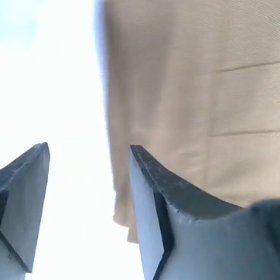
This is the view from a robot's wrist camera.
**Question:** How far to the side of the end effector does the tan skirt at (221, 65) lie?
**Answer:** Close to 84 mm to the right.

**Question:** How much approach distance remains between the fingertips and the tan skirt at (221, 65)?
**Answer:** 65 mm from the fingertips.

